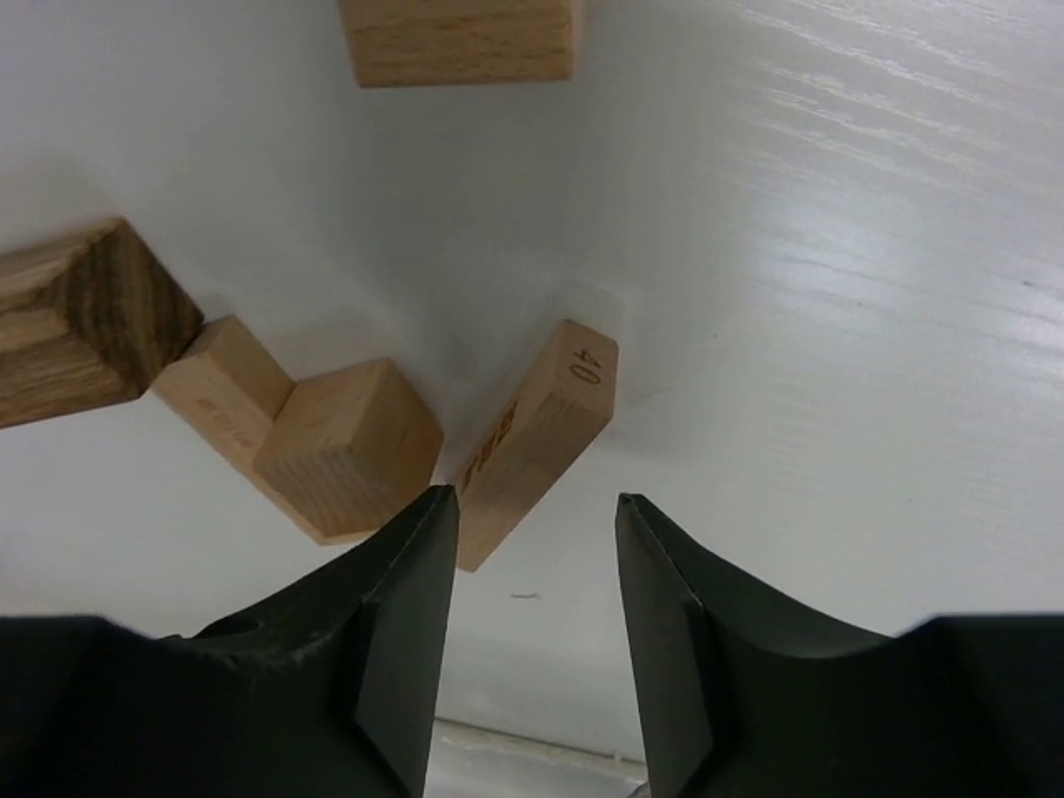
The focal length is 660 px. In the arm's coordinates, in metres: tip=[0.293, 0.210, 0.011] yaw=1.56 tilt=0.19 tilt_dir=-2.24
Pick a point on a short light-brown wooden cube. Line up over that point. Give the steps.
Short light-brown wooden cube: pixel (353, 444)
Spot straight below the gripper: (534, 486)
Offset right in the picture ≈ -0.039 m
Offset up in the picture ≈ 0.014 m
Picture right, in the arm's axes = (cos(yaw), sin(yaw)) = (cos(1.56), sin(1.56)) = (0.011, 1.000)
Picture up, in the arm's axes = (-sin(yaw), cos(yaw)) = (-1.000, 0.011)
Move = offset right * picture right + offset up * picture up = -0.039 * (0.011, 1.000) + 0.014 * (-1.000, 0.011) = (-0.014, -0.039) m
Target = tip + move = (0.293, 0.210) + (-0.014, -0.039) = (0.279, 0.171) m
Length of the move = sqrt((-0.014)^2 + (-0.039)^2) = 0.041 m
Lined up already (within 0.02 m)? 0.041 >= 0.02, so no
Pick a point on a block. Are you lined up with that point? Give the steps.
Block: pixel (93, 316)
Spot straight below the gripper: (534, 486)
Offset right in the picture ≈ -0.089 m
Offset up in the picture ≈ 0.041 m
Picture right, in the arm's axes = (cos(yaw), sin(yaw)) = (cos(1.56), sin(1.56)) = (0.011, 1.000)
Picture up, in the arm's axes = (-sin(yaw), cos(yaw)) = (-1.000, 0.011)
Move = offset right * picture right + offset up * picture up = -0.089 * (0.011, 1.000) + 0.041 * (-1.000, 0.011) = (-0.042, -0.089) m
Target = tip + move = (0.293, 0.210) + (-0.042, -0.089) = (0.251, 0.121) m
Length of the move = sqrt((-0.042)^2 + (-0.089)^2) = 0.098 m
Lined up (within 0.02 m)? 0.098 >= 0.02, so no
